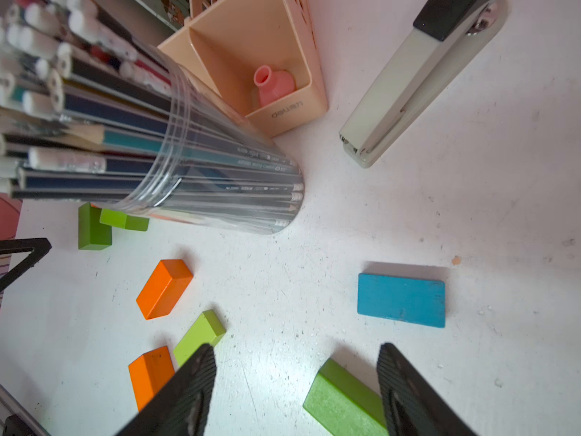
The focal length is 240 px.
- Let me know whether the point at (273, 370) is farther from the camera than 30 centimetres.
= No
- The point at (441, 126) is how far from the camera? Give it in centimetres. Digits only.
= 19.5
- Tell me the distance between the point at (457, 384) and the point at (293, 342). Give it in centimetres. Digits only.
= 13.1
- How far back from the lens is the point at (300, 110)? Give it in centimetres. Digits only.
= 22.6
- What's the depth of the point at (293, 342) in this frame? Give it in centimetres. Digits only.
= 22.9
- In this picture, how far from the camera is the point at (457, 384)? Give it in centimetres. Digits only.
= 17.0
